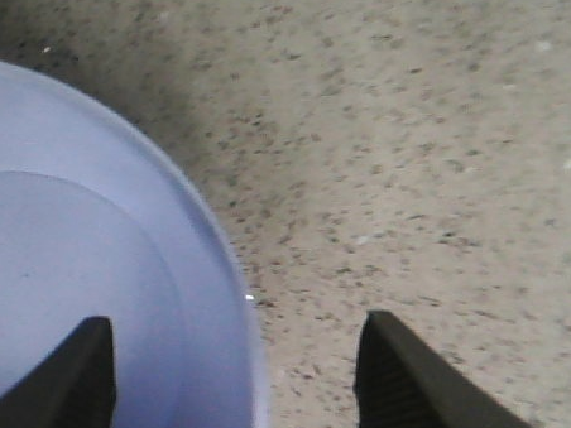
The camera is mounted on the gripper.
Tell me how far into the scene the spot at pixel (25, 109) sits, measured from the camera. (in cm) Leave out the unit.
15.3

Give me the range from the camera to the spot at pixel (1, 342). (in cm) Leave out the unit.
19.1

From this vantage point, how far off is the spot at pixel (73, 24) (cm)? Leave out the unit.
20.3

Can you tell how far the spot at pixel (287, 51) is from the camera (cm)? Leave out the unit.
21.0

how far between the spot at pixel (268, 13) and the spot at pixel (25, 109)
(in cm) Leave out the unit.
9.3

How far apart are the spot at pixel (384, 169) and the spot at pixel (287, 51) in real space, point to point (cm)? Leave out the unit.
5.2

